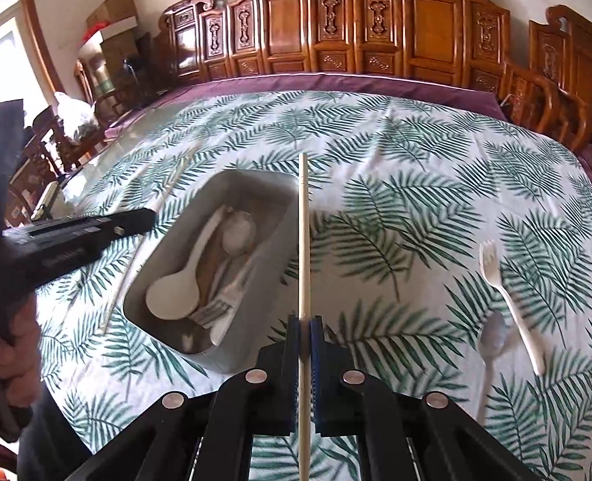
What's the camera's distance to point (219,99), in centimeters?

69.6 centimeters

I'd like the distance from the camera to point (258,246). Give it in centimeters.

29.6 centimeters

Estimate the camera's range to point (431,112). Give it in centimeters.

46.9 centimeters

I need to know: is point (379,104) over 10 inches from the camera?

Yep

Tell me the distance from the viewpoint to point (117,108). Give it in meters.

1.304 meters

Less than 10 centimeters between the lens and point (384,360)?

Nope

